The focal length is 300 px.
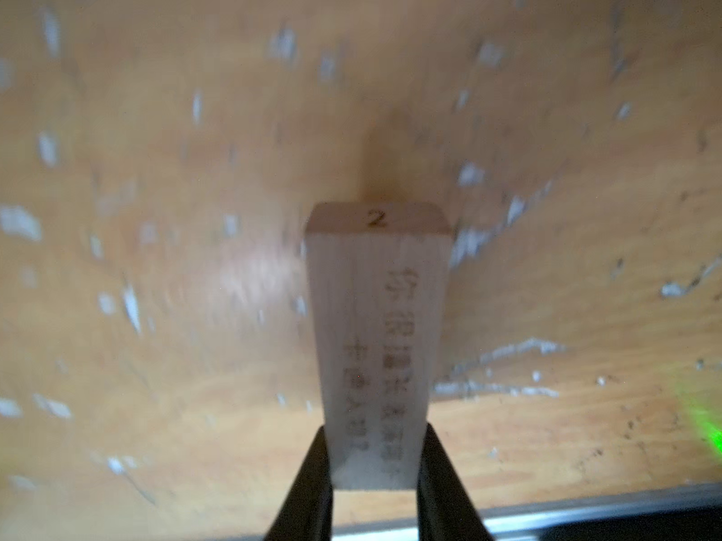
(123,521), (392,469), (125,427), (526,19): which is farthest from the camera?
(123,521)

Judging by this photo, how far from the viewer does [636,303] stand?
8.7 cm

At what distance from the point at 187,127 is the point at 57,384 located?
0.10 metres

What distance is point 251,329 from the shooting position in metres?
0.09

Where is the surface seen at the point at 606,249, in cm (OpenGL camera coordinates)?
(6.6, 0.5, -8.0)

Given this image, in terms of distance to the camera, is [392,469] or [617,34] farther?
[392,469]

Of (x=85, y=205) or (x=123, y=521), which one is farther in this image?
(x=123, y=521)

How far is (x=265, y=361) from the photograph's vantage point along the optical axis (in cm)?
10.0

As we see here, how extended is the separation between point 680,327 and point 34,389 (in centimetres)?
21.3

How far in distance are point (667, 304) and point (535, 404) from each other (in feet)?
0.16

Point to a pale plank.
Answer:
(379, 328)

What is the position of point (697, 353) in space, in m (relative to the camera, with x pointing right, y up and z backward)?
(0.107, -0.025, -0.094)

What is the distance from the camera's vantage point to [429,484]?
0.07m

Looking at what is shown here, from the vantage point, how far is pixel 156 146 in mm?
72

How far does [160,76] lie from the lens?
0.07 m

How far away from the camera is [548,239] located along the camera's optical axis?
79 millimetres

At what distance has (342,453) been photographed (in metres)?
0.08

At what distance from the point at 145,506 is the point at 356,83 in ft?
0.59
